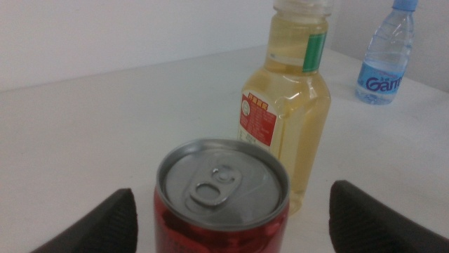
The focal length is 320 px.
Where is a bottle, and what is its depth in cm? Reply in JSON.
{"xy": [386, 60], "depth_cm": 48.5}
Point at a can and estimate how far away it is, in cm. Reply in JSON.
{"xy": [222, 190], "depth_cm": 12.4}
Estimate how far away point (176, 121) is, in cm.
44.1
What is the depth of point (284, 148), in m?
0.252
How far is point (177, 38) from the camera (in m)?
0.612
